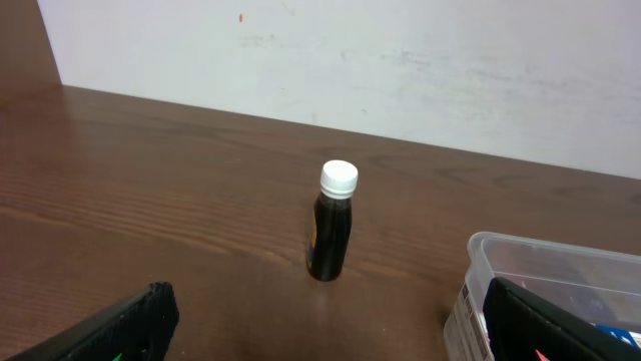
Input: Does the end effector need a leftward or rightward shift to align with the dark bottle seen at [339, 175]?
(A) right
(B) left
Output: A
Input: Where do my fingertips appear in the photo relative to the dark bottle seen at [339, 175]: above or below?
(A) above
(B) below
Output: B
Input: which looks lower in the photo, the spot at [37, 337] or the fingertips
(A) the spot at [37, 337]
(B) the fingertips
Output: A
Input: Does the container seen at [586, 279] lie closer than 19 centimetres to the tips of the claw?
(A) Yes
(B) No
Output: B
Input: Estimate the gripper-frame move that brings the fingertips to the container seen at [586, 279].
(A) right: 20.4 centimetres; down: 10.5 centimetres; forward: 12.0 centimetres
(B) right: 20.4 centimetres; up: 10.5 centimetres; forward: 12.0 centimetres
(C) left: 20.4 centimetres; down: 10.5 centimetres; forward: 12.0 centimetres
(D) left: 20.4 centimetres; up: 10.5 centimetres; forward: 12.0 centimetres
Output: A
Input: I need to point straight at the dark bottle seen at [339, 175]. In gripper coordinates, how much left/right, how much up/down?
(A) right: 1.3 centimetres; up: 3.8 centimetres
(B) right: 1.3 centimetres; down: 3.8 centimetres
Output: B
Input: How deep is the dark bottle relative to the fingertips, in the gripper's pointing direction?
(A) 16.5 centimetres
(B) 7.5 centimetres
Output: A
